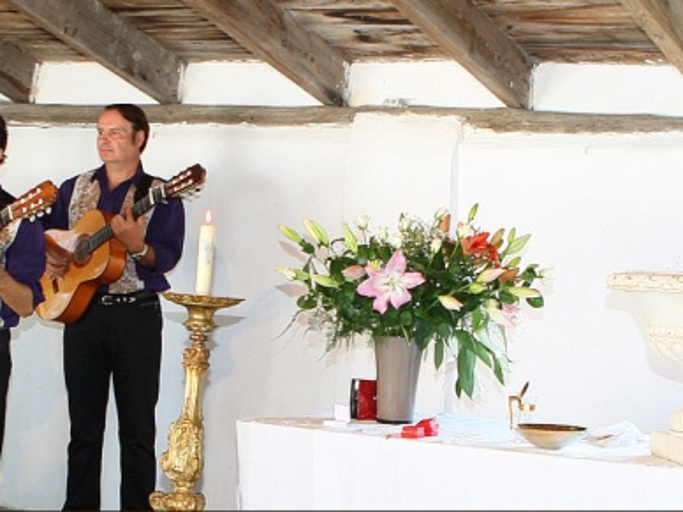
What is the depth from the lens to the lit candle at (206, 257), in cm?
410.9
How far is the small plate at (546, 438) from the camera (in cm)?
379.7
